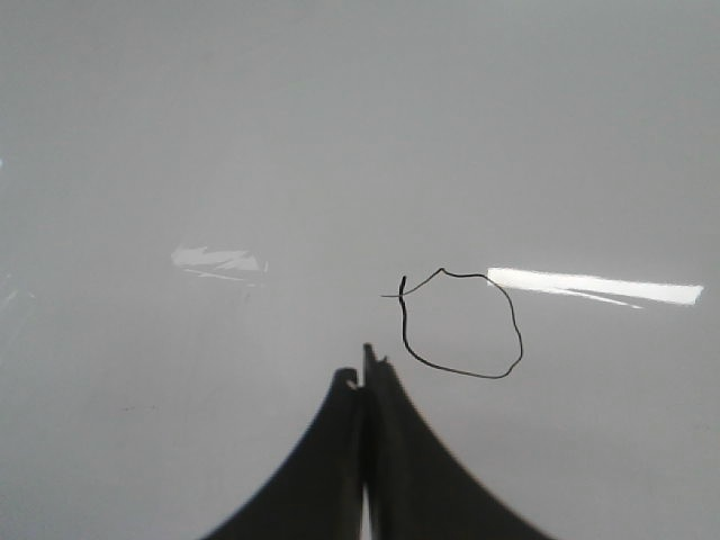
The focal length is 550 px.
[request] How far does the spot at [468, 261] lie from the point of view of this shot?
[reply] About 40.2 centimetres
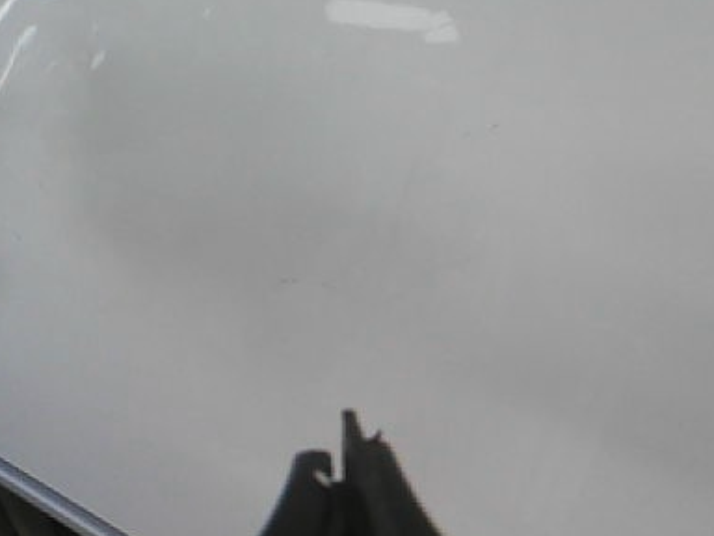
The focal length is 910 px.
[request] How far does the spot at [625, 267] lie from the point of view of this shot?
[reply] About 39.6 centimetres
